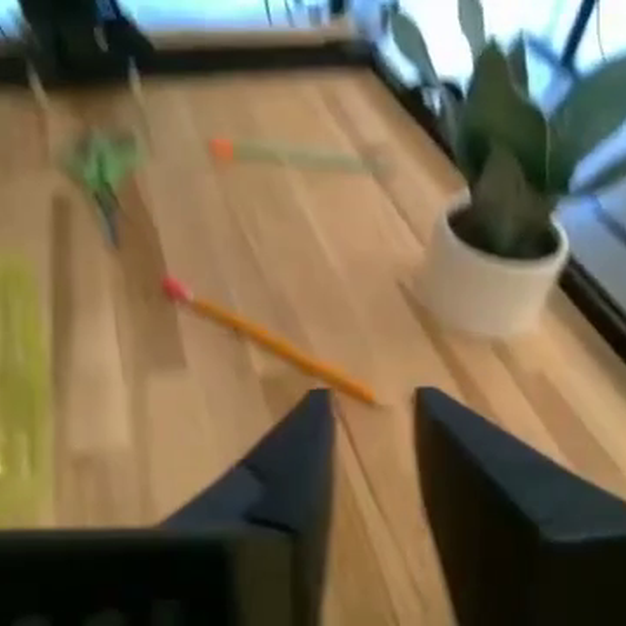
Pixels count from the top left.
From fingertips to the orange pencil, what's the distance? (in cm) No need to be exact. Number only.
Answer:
30
